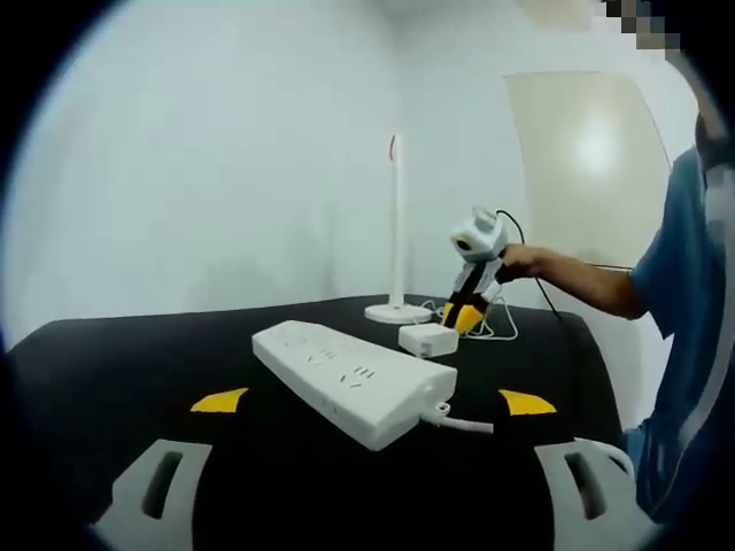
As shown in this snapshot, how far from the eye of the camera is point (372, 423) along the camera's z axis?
118mm

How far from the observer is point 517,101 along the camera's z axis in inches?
22.35

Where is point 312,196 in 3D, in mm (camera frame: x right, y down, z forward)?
(-171, -244, 665)

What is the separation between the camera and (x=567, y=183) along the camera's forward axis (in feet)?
1.695

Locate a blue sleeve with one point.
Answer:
(677, 287)

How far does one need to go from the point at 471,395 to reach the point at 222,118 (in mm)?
739

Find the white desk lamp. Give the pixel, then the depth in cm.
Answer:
[397,218], 53.3 cm

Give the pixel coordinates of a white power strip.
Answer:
[356, 385]

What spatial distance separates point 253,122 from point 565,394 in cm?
80.3

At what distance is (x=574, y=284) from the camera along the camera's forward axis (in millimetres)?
278

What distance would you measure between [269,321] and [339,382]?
1.043 feet

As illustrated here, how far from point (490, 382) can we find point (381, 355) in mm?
114

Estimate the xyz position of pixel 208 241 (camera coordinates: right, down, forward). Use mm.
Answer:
(-376, -90, 465)

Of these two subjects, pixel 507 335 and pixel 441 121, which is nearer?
pixel 507 335

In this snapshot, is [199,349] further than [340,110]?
No

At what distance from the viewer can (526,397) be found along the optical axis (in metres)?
0.100

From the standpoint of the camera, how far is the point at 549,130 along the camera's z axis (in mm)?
516

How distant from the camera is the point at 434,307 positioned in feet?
2.114

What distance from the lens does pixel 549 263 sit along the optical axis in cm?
31.4
